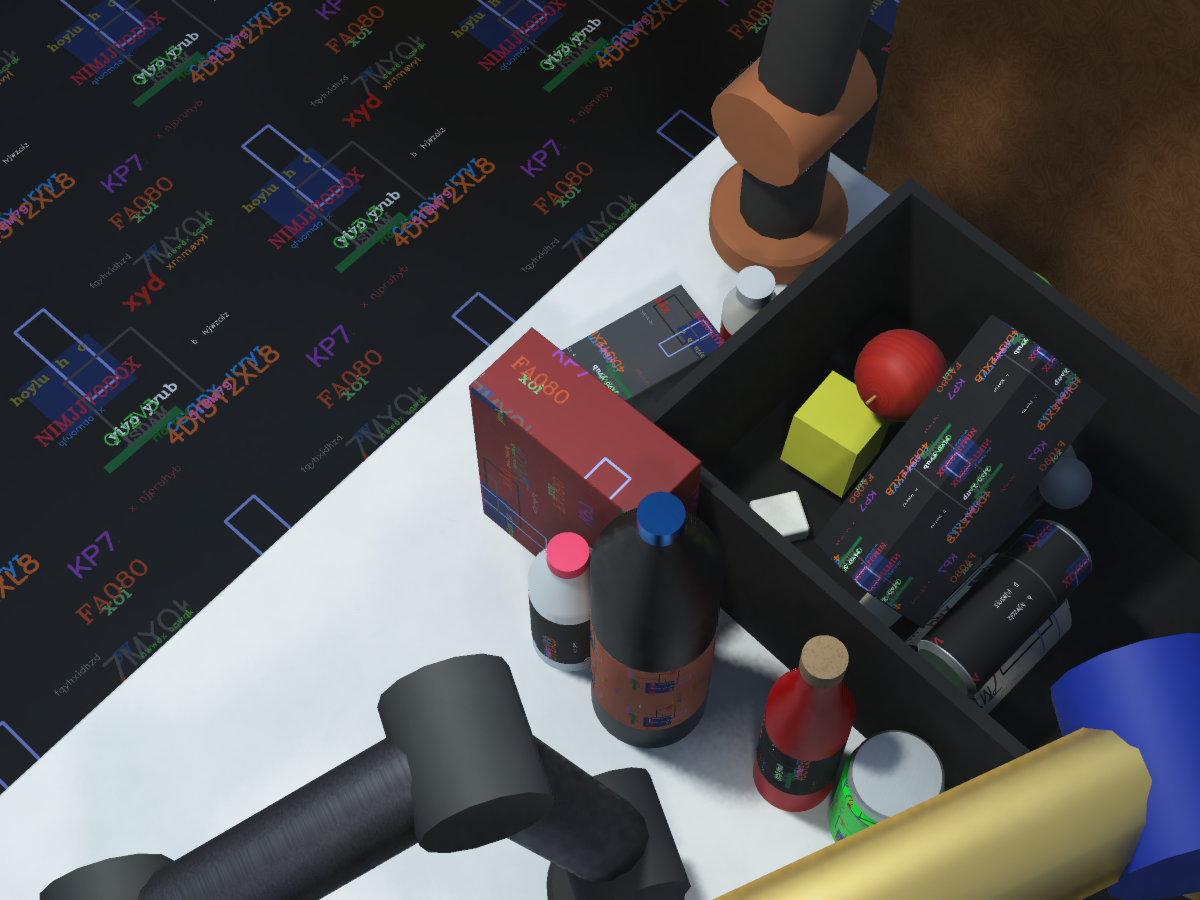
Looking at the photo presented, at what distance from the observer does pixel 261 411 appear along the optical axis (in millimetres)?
2358

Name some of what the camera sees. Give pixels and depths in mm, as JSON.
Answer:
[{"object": "ball", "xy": [1066, 483], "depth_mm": 1486}, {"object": "box", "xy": [566, 448], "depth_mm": 1361}]

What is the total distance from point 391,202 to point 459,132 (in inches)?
5.34

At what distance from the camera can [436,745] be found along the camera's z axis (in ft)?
3.376

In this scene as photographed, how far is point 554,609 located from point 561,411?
144 millimetres

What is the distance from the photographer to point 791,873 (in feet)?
2.801

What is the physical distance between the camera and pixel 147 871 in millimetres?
1067

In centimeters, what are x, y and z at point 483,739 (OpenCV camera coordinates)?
(-6.0, 15.0, 102.8)

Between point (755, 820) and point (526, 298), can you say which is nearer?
point (755, 820)

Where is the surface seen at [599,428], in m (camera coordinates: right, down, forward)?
(0.000, -0.015, 1.369)

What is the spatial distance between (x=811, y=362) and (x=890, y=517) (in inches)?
10.87

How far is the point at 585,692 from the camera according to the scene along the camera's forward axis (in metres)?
1.498

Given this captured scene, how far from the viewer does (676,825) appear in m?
1.451

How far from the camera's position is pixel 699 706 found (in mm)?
1449

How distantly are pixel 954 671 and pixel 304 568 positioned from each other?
50.8 cm

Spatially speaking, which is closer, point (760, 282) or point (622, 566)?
point (622, 566)

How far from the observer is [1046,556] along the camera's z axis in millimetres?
1395

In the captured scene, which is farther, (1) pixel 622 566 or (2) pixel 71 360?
(2) pixel 71 360
